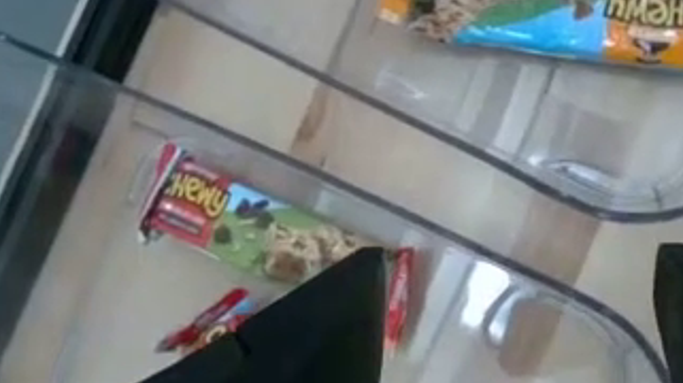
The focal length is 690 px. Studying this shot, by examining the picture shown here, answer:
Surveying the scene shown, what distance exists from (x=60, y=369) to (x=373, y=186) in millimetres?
167

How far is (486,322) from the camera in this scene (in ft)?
0.844

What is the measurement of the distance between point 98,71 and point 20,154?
0.165 feet

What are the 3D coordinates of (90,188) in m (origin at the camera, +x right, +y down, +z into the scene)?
(-0.113, -0.002, 0.342)

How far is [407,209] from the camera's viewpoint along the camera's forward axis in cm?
27.6

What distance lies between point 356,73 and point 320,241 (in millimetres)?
73

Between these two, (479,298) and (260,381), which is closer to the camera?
(260,381)

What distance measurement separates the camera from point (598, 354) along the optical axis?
0.783ft

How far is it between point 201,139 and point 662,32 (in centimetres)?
19.9

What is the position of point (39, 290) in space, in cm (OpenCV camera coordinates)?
(-13.6, 4.5, 34.6)

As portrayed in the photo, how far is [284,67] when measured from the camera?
0.307 m

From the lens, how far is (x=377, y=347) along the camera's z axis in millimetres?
98

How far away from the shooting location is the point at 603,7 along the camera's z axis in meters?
0.232

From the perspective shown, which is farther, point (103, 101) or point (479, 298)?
point (103, 101)

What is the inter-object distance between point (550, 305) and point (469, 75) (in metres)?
0.095

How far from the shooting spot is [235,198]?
28.7 cm

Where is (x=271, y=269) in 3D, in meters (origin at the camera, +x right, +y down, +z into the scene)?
(-0.026, 0.030, 0.279)

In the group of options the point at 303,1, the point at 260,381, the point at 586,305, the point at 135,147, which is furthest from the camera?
the point at 135,147

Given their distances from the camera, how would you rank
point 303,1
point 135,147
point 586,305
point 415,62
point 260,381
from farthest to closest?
point 135,147 > point 303,1 > point 415,62 > point 586,305 > point 260,381

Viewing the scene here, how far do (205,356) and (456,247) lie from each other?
0.658 ft

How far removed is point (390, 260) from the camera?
269mm

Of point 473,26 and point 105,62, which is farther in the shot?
point 105,62

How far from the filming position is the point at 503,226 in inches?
10.19
